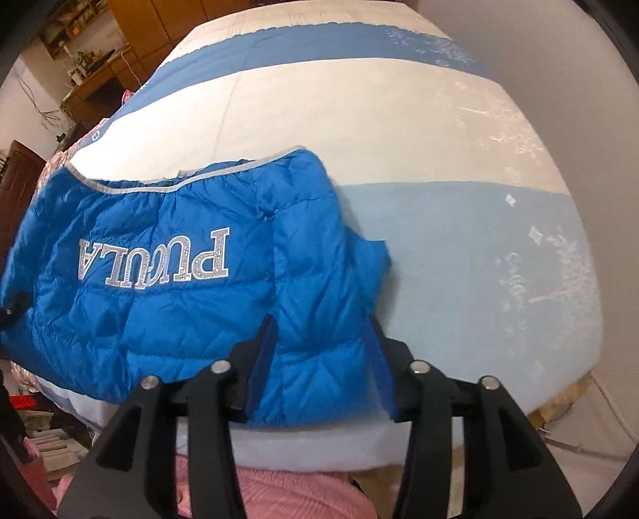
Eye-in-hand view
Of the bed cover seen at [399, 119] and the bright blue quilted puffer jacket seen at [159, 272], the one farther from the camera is the bed cover.
